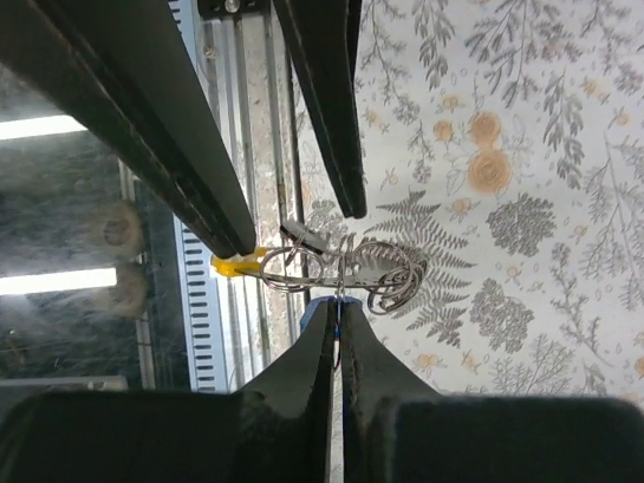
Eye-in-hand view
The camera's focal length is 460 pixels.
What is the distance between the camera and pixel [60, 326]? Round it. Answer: About 20 in.
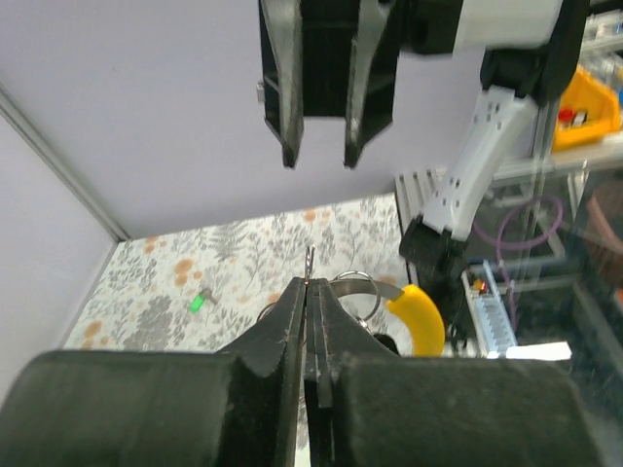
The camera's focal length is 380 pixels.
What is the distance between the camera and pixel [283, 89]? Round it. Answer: About 6 in.
